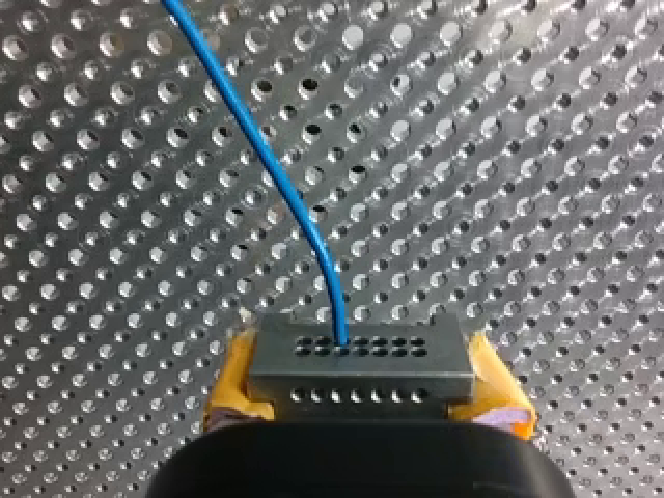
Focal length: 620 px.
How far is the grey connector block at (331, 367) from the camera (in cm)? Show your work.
Actual size ≈ 4.0 cm
Edges: (252, 367), (469, 367)
Size in the image = 469 − 252 = 217 px
Distance from the camera = focal length × actual size / size in the image = 620 × 4.0 / 217 = 11.4 cm
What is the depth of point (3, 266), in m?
0.316
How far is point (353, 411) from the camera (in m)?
0.115
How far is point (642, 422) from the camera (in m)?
0.377
